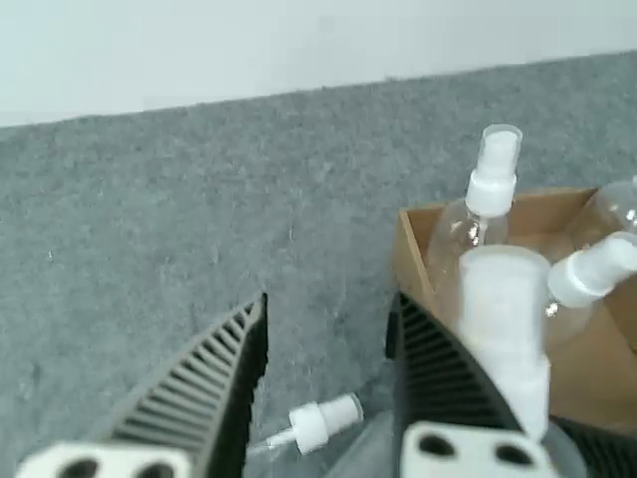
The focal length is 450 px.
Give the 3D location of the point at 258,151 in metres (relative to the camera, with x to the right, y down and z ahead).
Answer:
(-0.052, -0.080, 0.393)

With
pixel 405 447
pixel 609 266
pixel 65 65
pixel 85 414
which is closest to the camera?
pixel 405 447

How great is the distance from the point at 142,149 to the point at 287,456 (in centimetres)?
27.8

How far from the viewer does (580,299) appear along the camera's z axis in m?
0.201

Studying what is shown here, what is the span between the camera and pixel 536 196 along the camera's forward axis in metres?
0.320

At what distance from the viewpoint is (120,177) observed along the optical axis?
0.372 metres

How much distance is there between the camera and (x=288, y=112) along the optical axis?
0.424m

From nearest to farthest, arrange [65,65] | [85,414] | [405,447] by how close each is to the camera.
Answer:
[405,447]
[85,414]
[65,65]

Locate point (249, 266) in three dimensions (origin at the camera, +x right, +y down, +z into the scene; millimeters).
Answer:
(-49, 17, 320)

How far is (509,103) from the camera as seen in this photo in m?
0.433

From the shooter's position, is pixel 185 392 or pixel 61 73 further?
pixel 61 73

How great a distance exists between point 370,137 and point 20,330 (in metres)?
0.307

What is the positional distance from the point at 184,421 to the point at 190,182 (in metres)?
0.308

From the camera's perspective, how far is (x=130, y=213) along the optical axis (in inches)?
13.71

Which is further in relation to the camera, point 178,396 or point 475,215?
point 475,215

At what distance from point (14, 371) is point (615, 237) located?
33.8cm

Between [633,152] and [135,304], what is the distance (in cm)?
43.4

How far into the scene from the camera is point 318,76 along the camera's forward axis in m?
0.461

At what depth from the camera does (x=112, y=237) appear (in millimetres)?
335

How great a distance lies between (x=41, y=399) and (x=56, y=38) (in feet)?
0.974

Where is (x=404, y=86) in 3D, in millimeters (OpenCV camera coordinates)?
(86, -155, 446)

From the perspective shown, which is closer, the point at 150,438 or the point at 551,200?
the point at 150,438

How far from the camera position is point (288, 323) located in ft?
0.970
